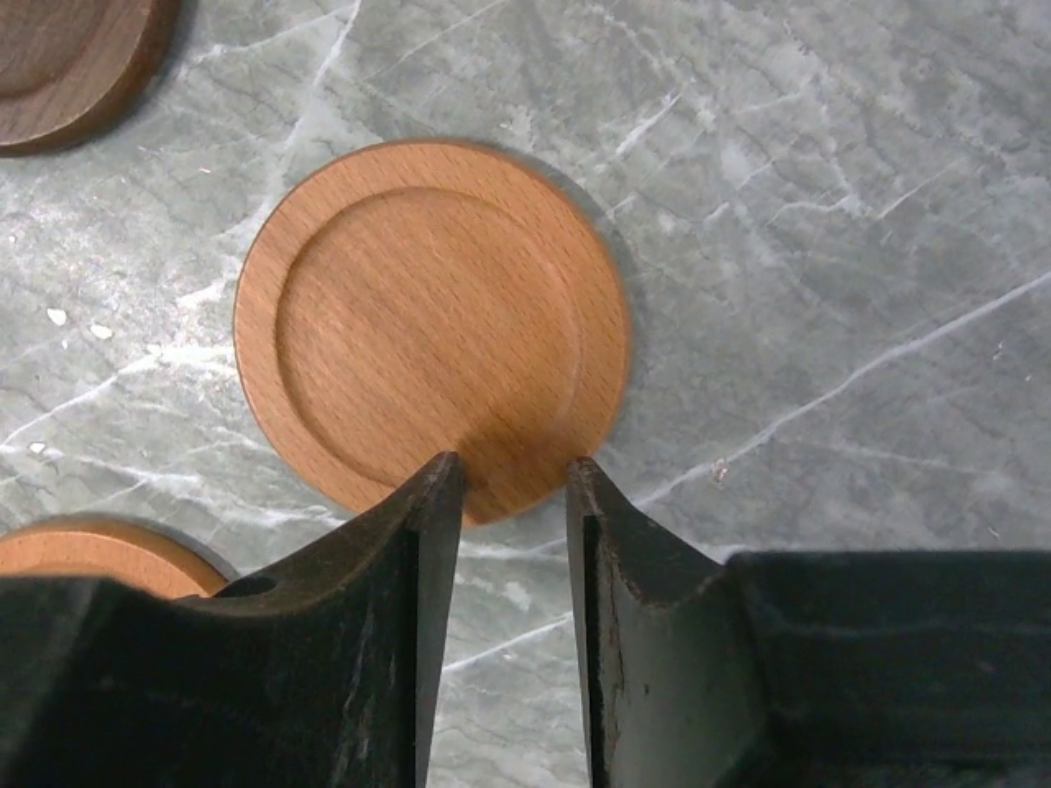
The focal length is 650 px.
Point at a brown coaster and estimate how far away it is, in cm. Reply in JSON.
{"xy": [429, 307], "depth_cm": 14.4}
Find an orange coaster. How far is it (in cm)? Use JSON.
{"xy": [122, 550], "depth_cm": 16.3}
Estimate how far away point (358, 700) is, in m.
0.066
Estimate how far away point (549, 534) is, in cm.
16.3
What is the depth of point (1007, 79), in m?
0.134
